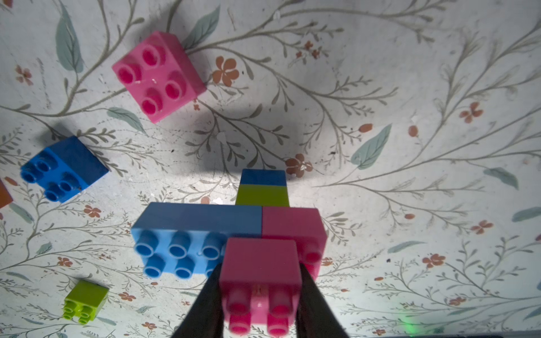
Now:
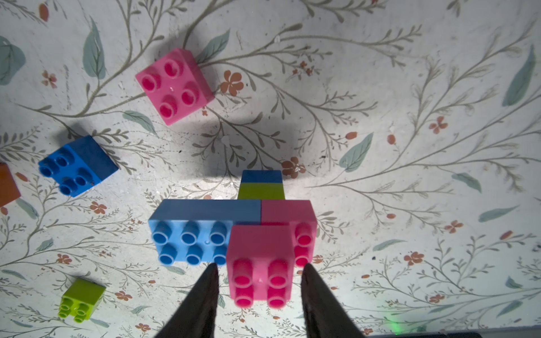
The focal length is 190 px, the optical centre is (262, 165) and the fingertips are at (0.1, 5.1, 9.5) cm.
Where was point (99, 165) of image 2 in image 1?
[87, 168]
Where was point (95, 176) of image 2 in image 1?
[81, 181]
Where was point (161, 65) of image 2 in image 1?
[139, 52]
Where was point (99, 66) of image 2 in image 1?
[75, 57]
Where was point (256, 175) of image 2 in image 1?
[257, 176]
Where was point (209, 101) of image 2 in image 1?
[200, 93]
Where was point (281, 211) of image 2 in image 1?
[284, 221]
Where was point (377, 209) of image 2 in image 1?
[393, 209]
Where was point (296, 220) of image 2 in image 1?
[302, 234]
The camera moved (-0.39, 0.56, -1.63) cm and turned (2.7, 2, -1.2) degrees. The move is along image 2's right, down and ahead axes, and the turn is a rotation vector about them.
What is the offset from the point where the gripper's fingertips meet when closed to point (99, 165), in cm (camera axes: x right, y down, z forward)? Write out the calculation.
In image 1: (87, 168)
Lens distortion: small
Corrected for the turn = (87, 168) rotated by (-2.7, -2, 1.2) degrees = (74, 173)
Parallax in x = 74 - 99 = -25 px
Pixels from centre = 74 - 262 = -188 px
Depth = (focal length * move right - pixels from centre * move ahead) / parallax = (190 * (-0.39) - (-188) * (-1.63)) / (-25) = (-74.1 - 306.44) / (-25) = -380.54 / (-25) = 15.2 cm
Right of the camera: about -13.2 cm
Down from the camera: about 0.0 cm
Offset = (right, down, depth) - fingertips = (-13.2, 0.0, 15.2) - (0.1, 5.1, 9.5) = (-13.3, -5.1, 5.7) cm
Is that point where the fingertips would close? no
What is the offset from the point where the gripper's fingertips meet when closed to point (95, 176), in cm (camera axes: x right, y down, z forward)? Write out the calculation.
In image 1: (81, 181)
Lens distortion: small
Corrected for the turn = (81, 181) rotated by (-2.7, -2, 1.2) degrees = (67, 187)
Parallax in x = 67 - 95 = -28 px
Pixels from centre = 67 - 262 = -195 px
Depth = (focal length * move right - pixels from centre * move ahead) / parallax = (190 * (-0.39) - (-195) * (-1.63)) / (-28) = (-74.1 - 317.85) / (-28) = -391.95 / (-28) = 14.0 cm
Right of the camera = (x - centre x) * depth / focal length = (95 - 262) * 14.0 / 190 = -12.3 cm
Down from the camera = (y - centre y) * depth / focal length = (176 - 165) * 14.0 / 190 = 0.8 cm
Offset = (right, down, depth) - fingertips = (-12.3, 0.8, 14.0) - (0.1, 5.1, 9.5) = (-12.4, -4.3, 4.5) cm
Is that point where the fingertips would close? no
